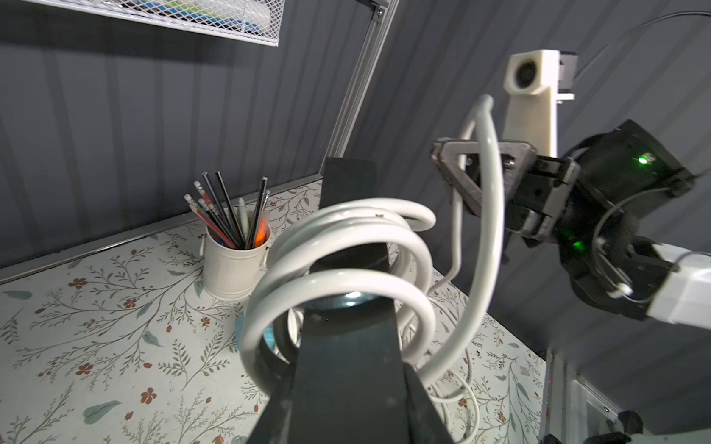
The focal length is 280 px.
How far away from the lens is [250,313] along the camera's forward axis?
9.1 cm

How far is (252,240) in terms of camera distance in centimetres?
45.7

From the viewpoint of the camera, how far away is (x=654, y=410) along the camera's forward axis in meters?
0.611

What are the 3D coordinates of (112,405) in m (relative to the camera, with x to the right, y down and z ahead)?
(-0.282, 0.199, 0.324)

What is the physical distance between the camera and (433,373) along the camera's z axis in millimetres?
114

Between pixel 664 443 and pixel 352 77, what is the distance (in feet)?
2.617

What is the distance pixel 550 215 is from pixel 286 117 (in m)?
0.555

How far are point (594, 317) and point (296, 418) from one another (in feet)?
2.531

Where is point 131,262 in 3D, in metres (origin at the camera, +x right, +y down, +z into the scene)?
(-0.360, 0.060, 0.448)

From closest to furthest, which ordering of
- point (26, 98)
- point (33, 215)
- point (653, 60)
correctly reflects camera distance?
point (26, 98)
point (33, 215)
point (653, 60)

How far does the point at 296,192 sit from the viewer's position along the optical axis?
75.0 centimetres

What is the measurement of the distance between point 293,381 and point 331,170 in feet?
0.320

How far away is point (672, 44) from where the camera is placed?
0.452 metres

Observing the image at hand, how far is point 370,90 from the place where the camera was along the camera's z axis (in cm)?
75.0

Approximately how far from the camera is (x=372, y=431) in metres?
0.072

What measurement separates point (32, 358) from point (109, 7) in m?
0.373

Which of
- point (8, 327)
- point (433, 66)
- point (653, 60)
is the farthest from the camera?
point (433, 66)

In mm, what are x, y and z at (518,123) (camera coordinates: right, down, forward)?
(144, -82, 256)

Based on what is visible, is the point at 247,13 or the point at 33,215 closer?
the point at 247,13

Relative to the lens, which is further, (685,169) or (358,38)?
(358,38)

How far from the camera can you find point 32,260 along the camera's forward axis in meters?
0.395

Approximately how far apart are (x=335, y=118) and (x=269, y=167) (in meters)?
0.231
